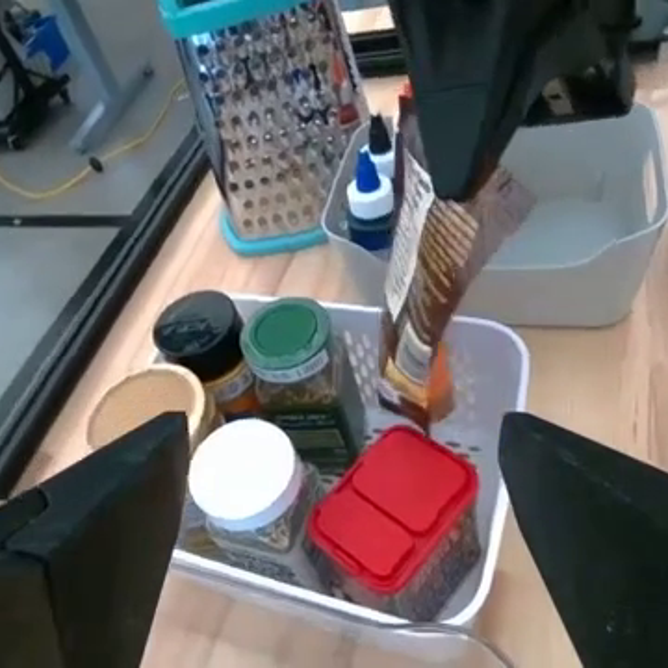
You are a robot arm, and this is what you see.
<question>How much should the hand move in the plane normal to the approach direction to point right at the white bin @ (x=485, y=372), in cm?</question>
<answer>right 8.7 cm and down 6.5 cm</answer>
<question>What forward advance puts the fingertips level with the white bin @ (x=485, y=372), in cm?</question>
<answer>18.8 cm</answer>
